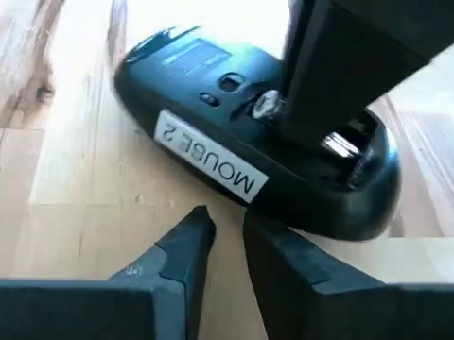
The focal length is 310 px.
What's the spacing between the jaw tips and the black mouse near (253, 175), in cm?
The distance separating the black mouse near (253, 175) from the fingertips is 2.5 centimetres.
